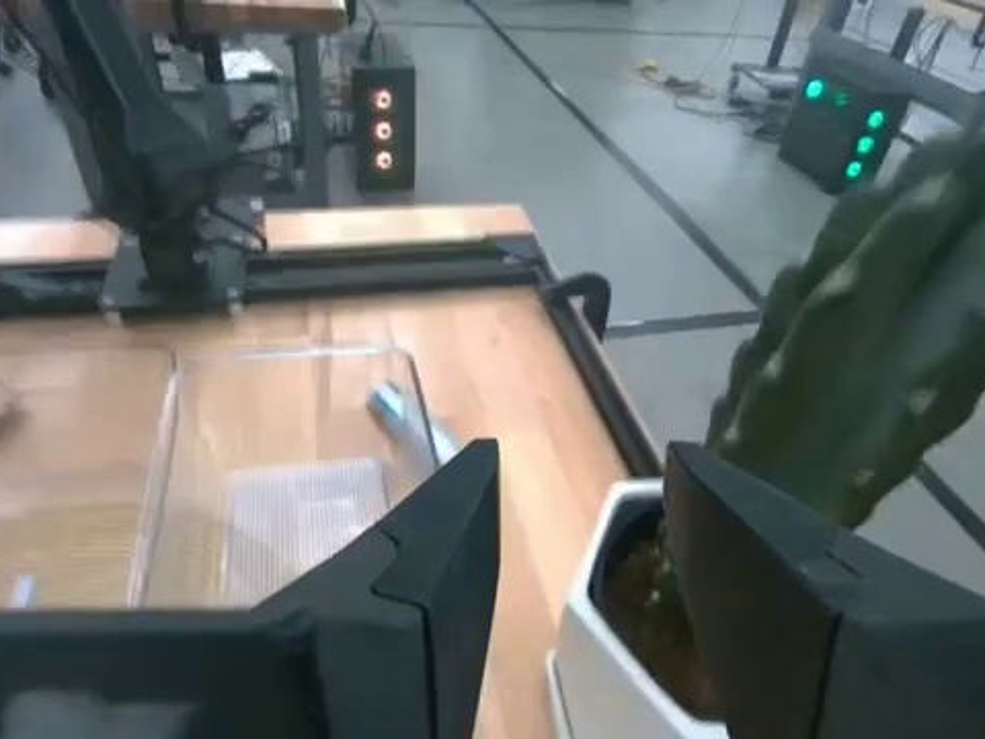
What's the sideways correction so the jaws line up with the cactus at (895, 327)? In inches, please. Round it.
Right 3 in.

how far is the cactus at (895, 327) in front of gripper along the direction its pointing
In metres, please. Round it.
About 0.06 m.

